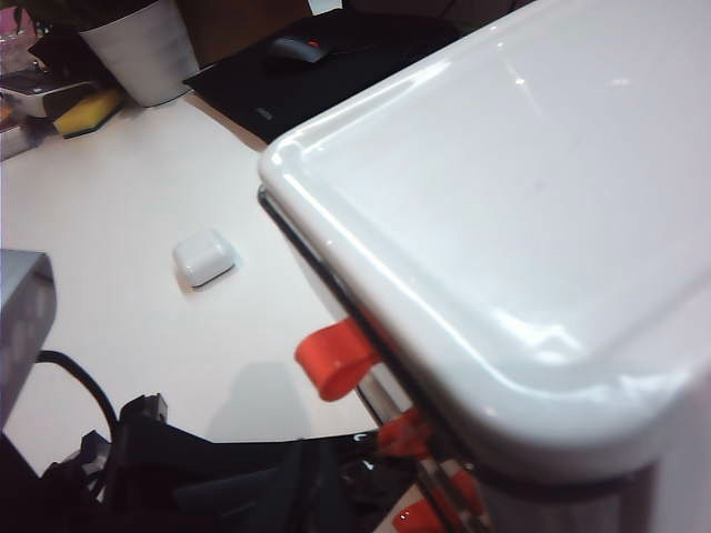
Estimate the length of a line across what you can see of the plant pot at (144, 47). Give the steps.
Physical size ≈ 13.4 cm
Opposite edges: (111, 72), (188, 40)
Apparent size = sqrt((188 - 111)^2 + (72 - 40)^2) = 83 px
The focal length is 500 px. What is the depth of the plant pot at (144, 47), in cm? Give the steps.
Depth = focal length * physical size / apparent size = 500 * 13.4 / 83 = 80.7 cm
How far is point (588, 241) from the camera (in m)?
0.088
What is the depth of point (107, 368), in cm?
36.3
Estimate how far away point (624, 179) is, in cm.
9.7
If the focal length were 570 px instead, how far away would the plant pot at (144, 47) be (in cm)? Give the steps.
Depth = focal length * physical size / apparent size = 570 * 13.4 / 83 = 92.0 cm
